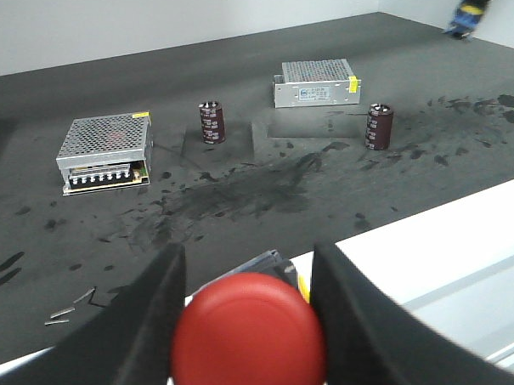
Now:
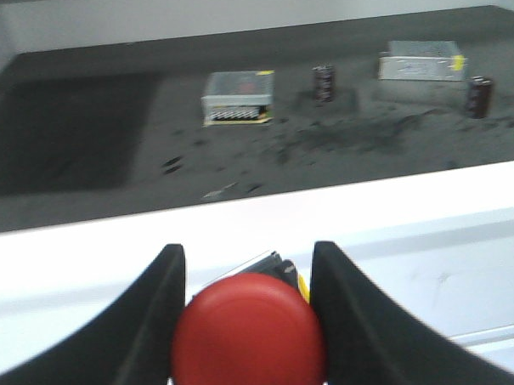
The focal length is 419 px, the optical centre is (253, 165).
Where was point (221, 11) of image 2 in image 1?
[92, 36]
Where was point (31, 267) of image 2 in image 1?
out of view
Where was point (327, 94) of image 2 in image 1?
[216, 136]
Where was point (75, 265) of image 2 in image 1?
out of view
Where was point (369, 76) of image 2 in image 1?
[265, 105]
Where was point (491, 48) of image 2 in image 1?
[385, 61]
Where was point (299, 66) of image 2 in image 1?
[185, 98]
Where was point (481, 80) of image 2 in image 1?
[378, 108]
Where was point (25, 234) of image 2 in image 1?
out of view
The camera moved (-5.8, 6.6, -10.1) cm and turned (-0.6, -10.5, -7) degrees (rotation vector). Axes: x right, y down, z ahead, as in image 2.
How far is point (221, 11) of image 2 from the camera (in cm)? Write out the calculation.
Match in image 1: (92, 36)
Lens distortion: small
Without the rotation = (92, 36) rotated by (0.6, 10.5, 7) degrees = (191, 24)
Disparity in x = 191 - 221 = -30 px
Pixels from centre = 191 - 253 = -62 px
Depth = (focal length * move right - pixels from centre * move ahead) / disparity = (419 * (-5.8) - (-62) * (-10.1)) / (-30) = (-2430.2 - 626.2) / (-30) = -3056.4 / (-30) = 101.9 cm
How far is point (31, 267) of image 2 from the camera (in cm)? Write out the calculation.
Match in image 1: out of view, so can't triangulate
Estimated depth: about 39.8 cm
